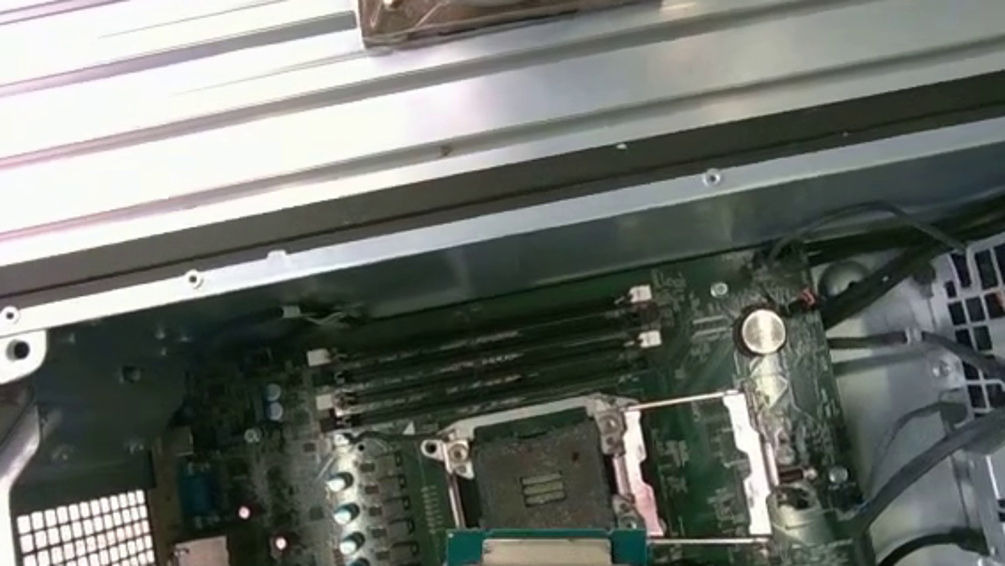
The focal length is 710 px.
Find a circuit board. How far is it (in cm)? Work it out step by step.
Position in the image: (337, 499)
Opposite edges: (232, 562), (845, 460)
Span in pixels = sqrt((845 - 232)^2 + (562 - 460)^2) = 621 px
Physical span: about 28.1 cm
Distance = focal length * physical span / span in pixels = 710 * 28.1 / 621 = 32.1 cm
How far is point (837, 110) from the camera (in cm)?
18.3
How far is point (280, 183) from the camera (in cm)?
36.1
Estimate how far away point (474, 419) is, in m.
0.33
